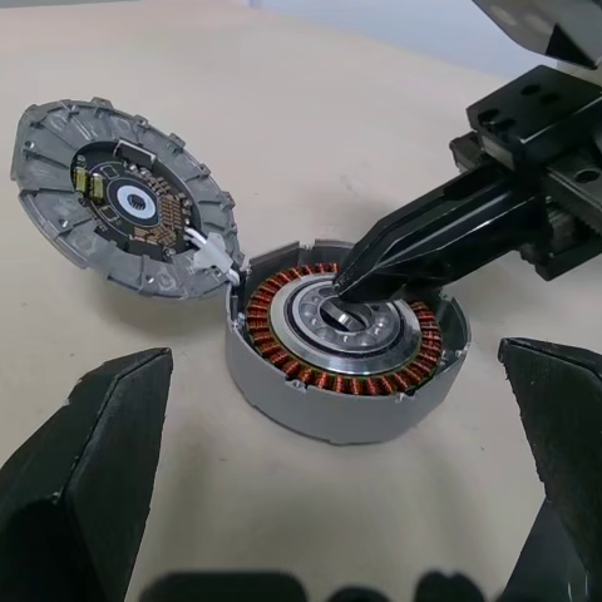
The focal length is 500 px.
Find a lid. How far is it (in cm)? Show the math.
Pixel: (113, 188)
Edge pixels: (15, 147), (238, 251)
Size in pixels = √((238 − 15)² + (251 − 147)²) = 246 px
True size ≈ 8.3 cm
Depth = focal length × true size ÷ size in pixels = 500 × 8.3 ÷ 246 = 16.9 cm
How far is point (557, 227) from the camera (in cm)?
16.3
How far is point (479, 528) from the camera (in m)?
0.15
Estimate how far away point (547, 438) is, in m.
0.09
